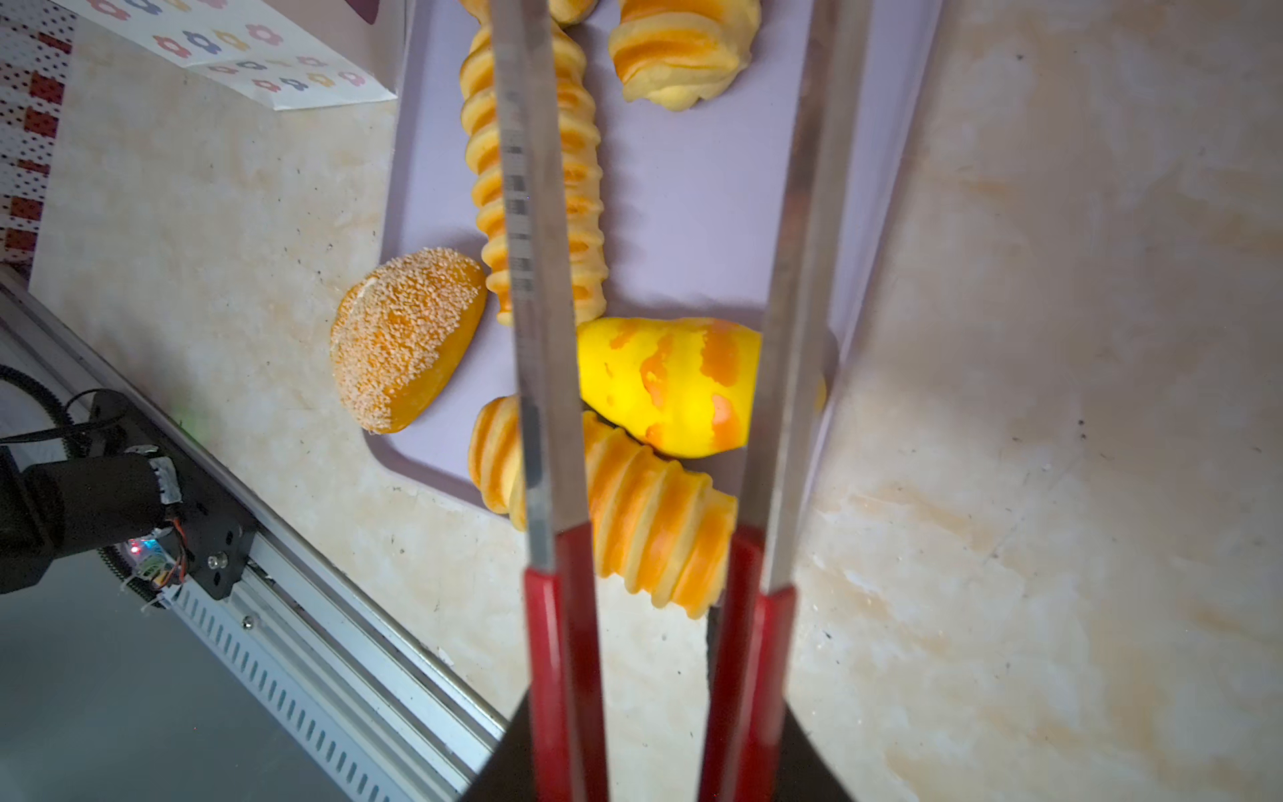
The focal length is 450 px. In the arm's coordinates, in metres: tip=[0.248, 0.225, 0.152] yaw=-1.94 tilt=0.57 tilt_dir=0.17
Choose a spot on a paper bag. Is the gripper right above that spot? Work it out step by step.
Paper bag: at (229, 50)
Where the gripper would land: (718, 524)
Gap right in the image ~ -0.252 m
Gap up in the image ~ 0.221 m
Image right, in the arm's axes = (cos(yaw), sin(yaw)) = (cos(-1.94), sin(-1.94)) = (-0.361, -0.933)
Image up, in the arm's axes = (-sin(yaw), cos(yaw)) = (0.933, -0.361)
Move = gap right * image right + gap up * image up = -0.252 * (-0.361, -0.933) + 0.221 * (0.933, -0.361) = (0.297, 0.155) m
Target = tip + move = (0.248, 0.225) + (0.297, 0.155) = (0.545, 0.380) m
Distance to move = sqrt(0.297**2 + 0.155**2) = 0.335 m
Lined up (within 0.02 m)? 0.335 >= 0.02, so no
